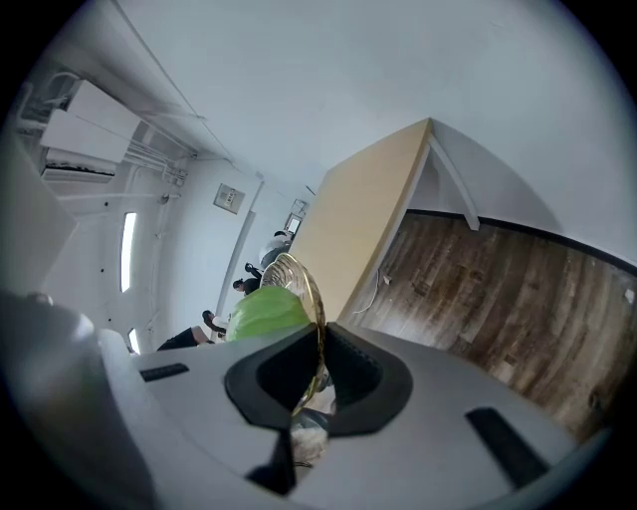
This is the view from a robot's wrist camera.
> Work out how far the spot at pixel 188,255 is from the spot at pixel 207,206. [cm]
That's roughly 118.8 centimeters.
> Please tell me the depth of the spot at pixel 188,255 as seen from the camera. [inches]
The spot at pixel 188,255 sits about 107.8 inches away.
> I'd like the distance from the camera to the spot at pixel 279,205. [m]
Looks like 3.136 meters.
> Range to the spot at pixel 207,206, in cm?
It's about 265.2 centimeters away.
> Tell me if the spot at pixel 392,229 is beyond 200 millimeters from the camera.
yes
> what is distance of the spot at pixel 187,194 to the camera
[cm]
Looks like 242.5 centimeters.
